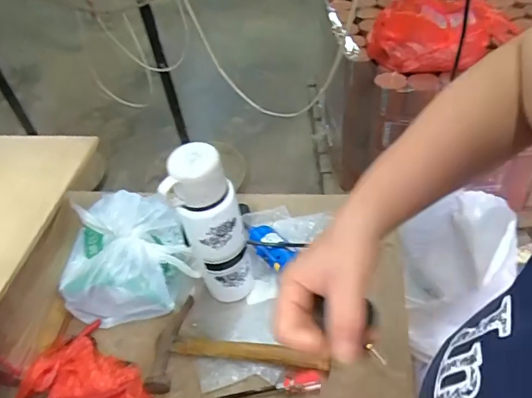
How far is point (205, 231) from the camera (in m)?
0.57
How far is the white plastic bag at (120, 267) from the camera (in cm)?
70.8
